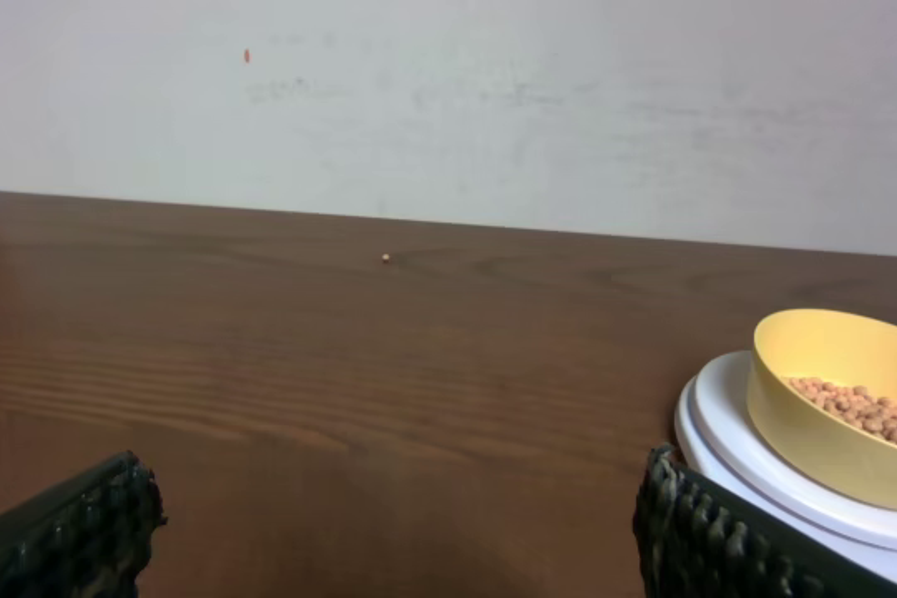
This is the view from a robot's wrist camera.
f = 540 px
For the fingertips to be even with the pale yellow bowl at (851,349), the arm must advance 19.7 centimeters.
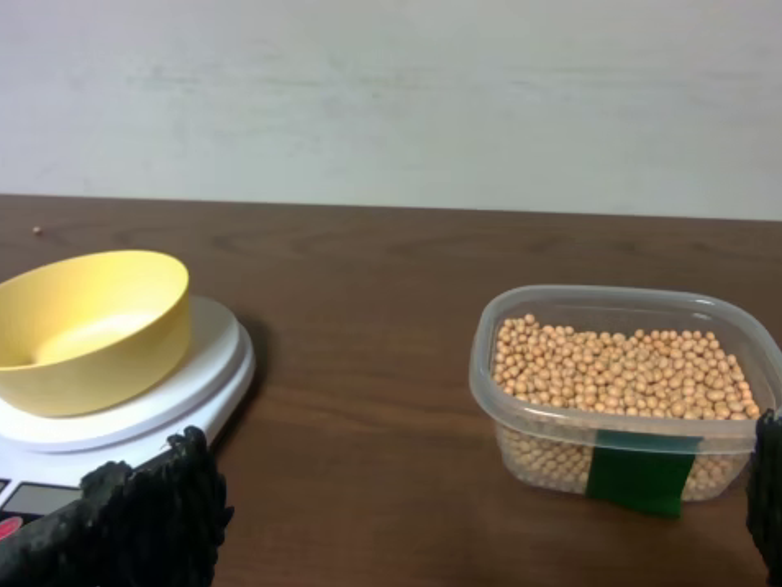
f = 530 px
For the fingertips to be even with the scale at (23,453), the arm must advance 15.0 centimeters.
